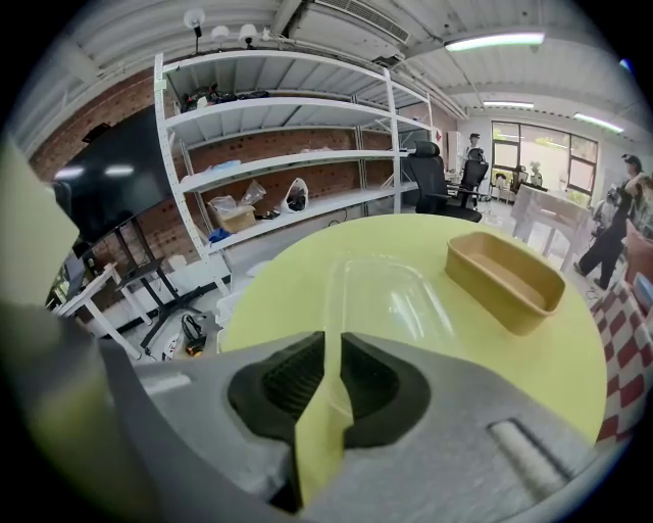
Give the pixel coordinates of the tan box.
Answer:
(504, 271)

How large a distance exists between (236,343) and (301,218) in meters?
1.108

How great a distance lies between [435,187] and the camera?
4.498ft

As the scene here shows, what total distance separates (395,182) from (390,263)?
1.793 metres

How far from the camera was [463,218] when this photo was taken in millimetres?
1097

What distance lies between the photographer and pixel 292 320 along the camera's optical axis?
189 mm

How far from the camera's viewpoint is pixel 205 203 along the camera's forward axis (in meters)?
1.222

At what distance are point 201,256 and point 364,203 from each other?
7.074ft

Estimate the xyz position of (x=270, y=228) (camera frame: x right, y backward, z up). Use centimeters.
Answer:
(-43.1, -108.3, 21.2)

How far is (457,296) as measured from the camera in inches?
6.81

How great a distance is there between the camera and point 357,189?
199.8cm

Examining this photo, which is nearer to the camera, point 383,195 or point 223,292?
point 223,292

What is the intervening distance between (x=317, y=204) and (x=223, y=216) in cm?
79.6

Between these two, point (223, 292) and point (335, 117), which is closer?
point (223, 292)

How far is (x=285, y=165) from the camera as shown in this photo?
146.4 centimetres

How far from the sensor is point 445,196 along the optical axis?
103.1cm

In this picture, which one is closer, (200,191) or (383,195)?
(200,191)

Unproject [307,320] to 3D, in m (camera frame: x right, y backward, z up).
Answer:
(-0.028, -0.187, -0.080)
